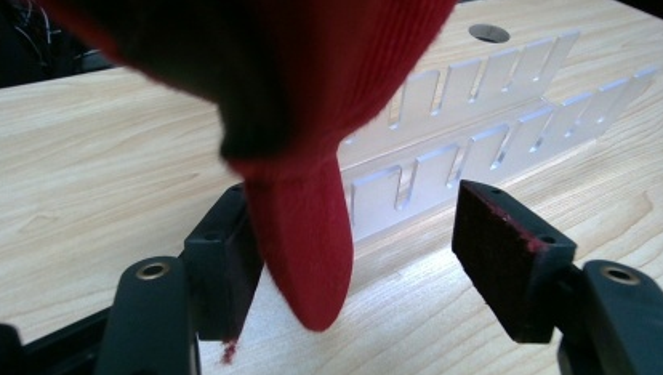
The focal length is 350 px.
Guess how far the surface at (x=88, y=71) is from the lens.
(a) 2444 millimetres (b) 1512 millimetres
b
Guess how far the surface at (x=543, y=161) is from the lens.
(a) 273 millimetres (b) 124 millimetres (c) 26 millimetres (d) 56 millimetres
a
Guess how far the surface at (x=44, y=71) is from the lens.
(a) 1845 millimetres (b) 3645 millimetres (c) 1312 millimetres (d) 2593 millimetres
c
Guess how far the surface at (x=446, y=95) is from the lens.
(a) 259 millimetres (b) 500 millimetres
a
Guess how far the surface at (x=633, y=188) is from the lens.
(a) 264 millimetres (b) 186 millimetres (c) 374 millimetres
a
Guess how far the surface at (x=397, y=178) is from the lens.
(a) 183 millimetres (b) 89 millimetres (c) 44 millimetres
a
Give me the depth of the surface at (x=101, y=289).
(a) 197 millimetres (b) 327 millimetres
a
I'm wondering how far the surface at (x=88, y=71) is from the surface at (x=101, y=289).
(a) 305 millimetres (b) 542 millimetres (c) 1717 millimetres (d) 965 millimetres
c
